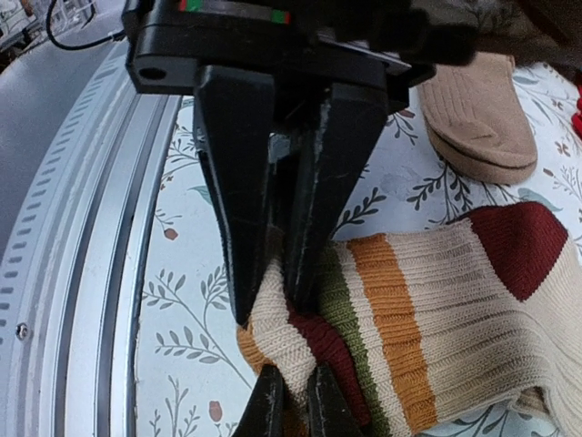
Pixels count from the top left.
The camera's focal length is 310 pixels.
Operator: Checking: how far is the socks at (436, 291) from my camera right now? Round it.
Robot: 11 centimetres.
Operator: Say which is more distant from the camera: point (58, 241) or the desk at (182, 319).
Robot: Point (58, 241).
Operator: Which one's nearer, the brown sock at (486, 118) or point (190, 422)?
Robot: Point (190, 422).
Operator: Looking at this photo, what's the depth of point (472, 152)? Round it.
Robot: 14 centimetres.
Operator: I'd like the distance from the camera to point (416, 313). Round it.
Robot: 10 centimetres.
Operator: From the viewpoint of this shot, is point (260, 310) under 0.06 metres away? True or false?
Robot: False.
